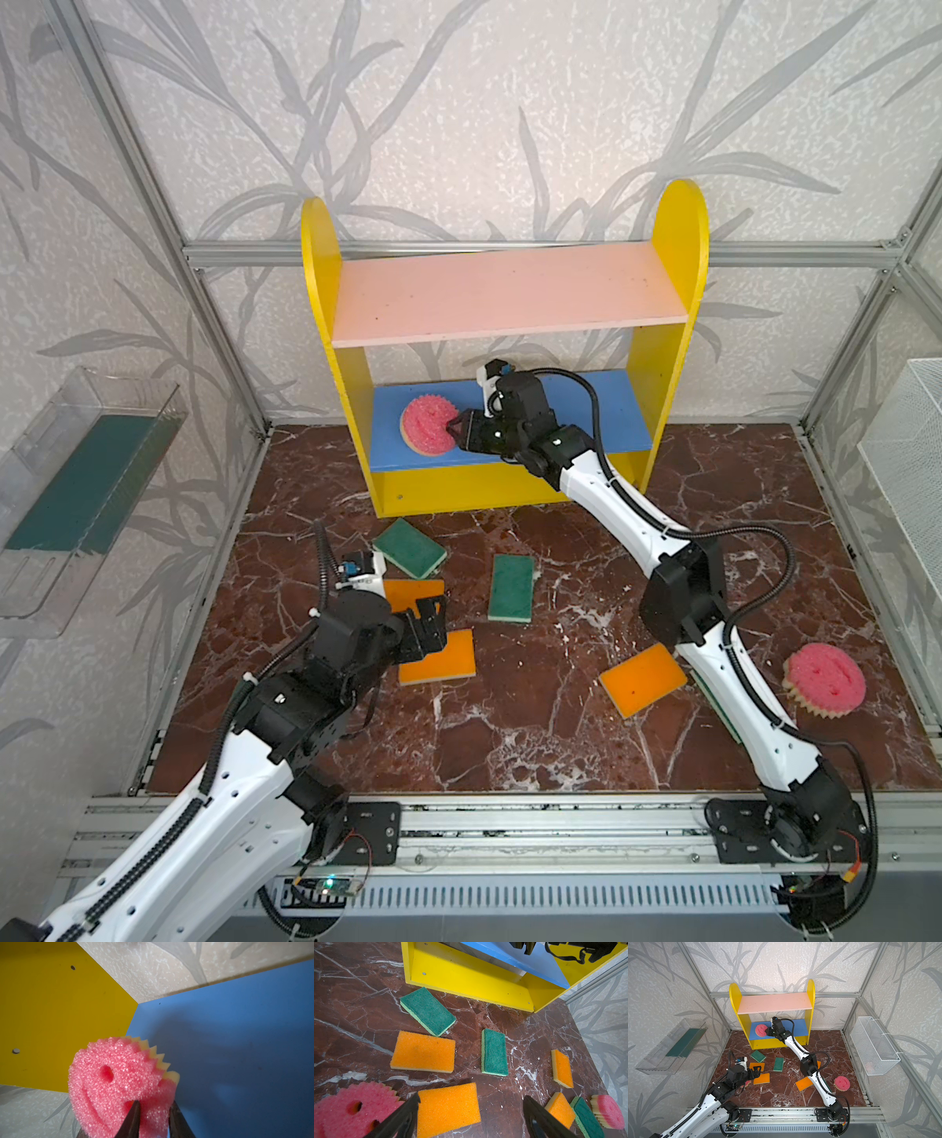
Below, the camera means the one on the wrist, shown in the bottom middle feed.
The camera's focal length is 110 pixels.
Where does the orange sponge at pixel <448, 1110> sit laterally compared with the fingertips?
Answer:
left: 39 mm
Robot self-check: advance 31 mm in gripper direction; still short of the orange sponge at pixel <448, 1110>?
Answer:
yes
